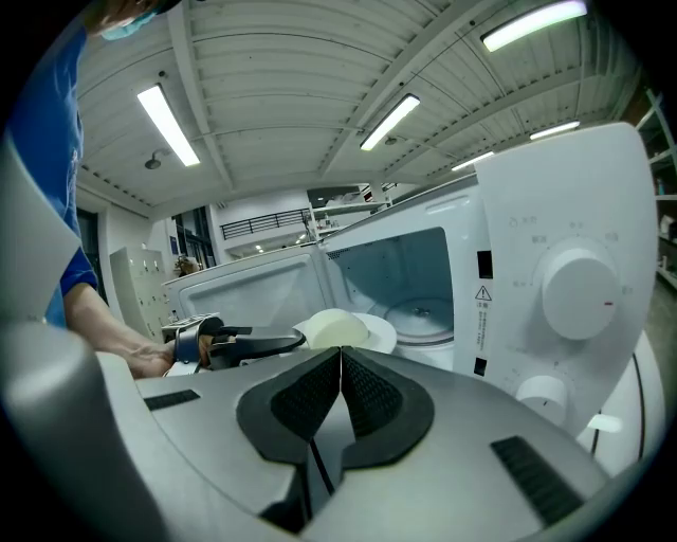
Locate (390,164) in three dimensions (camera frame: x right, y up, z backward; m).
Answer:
(1.289, 2.621, -3.525)

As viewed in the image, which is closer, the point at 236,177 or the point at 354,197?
the point at 236,177

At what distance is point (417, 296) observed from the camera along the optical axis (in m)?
0.42

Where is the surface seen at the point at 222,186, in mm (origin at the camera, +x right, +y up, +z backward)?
(-2348, 1636, -2581)

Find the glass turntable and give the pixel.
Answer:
(424, 312)

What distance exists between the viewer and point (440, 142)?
2.42 meters

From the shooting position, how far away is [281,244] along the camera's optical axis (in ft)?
14.16

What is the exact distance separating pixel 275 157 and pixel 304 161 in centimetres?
60.4

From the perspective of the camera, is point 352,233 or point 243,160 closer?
point 352,233

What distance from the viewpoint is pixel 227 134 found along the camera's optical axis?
1493 millimetres

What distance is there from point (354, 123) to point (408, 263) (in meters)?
2.51

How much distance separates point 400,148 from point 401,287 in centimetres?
367.0

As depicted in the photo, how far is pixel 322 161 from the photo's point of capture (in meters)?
2.94

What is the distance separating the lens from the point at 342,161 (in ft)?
9.80

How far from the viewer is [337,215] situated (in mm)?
3311

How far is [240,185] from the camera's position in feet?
8.86

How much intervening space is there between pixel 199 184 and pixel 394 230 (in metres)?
3.67

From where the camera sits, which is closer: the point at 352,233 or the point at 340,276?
the point at 352,233
